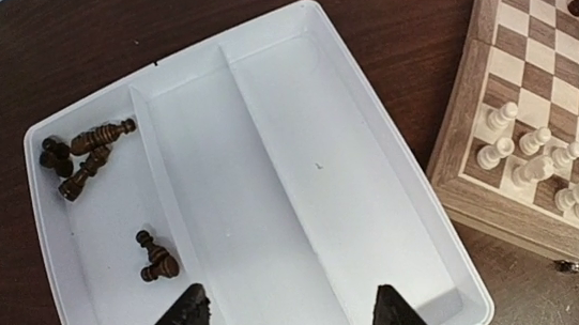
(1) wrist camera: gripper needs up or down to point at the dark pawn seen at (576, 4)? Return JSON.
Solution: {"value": "up"}
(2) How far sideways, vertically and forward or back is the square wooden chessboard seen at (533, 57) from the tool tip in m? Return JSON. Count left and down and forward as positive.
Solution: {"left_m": -0.210, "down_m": -0.026, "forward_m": 0.198}
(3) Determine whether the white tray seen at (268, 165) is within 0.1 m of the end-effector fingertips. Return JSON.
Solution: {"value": false}
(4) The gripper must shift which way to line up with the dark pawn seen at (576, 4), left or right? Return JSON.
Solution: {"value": "right"}
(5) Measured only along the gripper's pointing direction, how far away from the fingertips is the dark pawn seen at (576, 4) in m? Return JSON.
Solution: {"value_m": 0.230}
